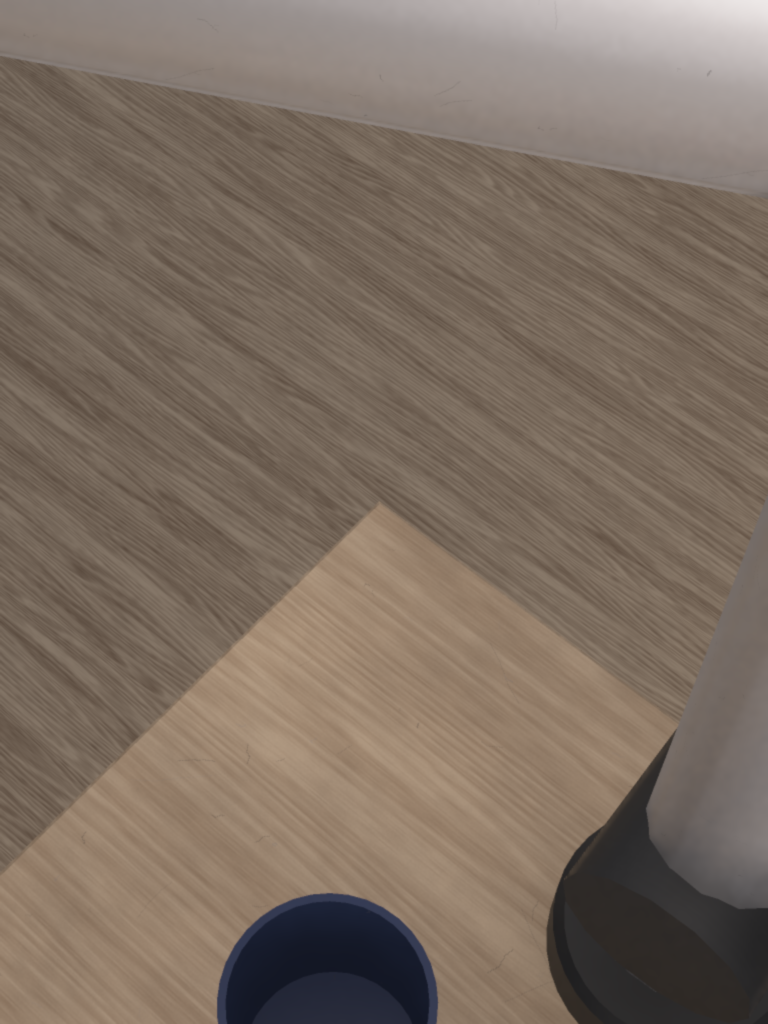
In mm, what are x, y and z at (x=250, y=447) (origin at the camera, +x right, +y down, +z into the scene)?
(-155, -75, 1855)

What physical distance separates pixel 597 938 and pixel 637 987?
0.054 meters

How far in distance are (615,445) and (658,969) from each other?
52.74 inches

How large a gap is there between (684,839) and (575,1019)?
172mm

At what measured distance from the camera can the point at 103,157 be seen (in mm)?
2090

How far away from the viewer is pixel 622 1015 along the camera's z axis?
60.9 cm

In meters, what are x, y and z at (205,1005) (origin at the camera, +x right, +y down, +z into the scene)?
(-0.072, 0.199, 0.643)

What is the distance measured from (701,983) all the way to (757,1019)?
86mm

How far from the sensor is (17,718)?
5.491 feet

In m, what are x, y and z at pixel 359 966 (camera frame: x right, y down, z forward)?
(-0.010, 0.181, 0.634)

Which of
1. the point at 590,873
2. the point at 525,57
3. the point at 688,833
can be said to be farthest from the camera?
the point at 590,873

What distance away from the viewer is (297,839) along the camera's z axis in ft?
2.230

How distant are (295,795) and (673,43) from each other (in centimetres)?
48.9

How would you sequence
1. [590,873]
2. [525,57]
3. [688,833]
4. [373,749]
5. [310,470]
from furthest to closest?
[310,470]
[373,749]
[590,873]
[688,833]
[525,57]

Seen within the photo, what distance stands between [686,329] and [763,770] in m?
1.573

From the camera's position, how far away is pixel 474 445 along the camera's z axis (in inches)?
73.25

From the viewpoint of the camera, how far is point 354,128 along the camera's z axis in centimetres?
212.2

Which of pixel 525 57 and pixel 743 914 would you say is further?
pixel 743 914

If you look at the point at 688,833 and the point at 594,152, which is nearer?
the point at 594,152

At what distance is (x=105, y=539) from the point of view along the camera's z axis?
1.788 meters

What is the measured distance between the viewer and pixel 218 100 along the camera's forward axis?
2.146 metres

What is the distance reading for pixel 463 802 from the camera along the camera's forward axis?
0.689m
